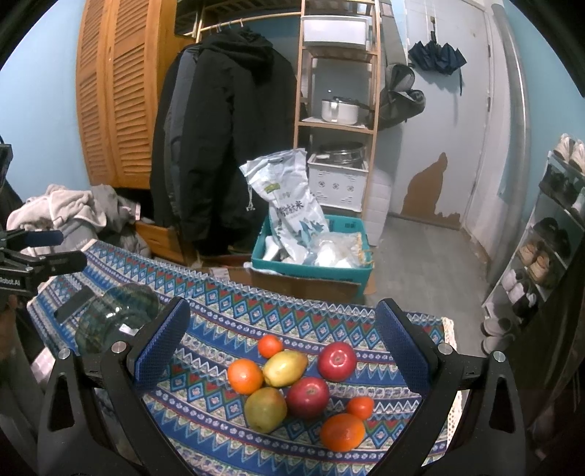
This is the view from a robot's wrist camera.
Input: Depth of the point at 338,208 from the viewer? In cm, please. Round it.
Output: It's about 84 centimeters away.
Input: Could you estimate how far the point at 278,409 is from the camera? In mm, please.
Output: Roughly 257 millimeters from the viewpoint.
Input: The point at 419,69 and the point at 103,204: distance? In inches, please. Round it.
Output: roughly 78 inches
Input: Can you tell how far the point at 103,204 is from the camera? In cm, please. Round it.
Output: Close to 79 centimeters.
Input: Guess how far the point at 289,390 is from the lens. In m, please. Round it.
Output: 0.30 meters, roughly.
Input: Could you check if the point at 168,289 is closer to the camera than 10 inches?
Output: no
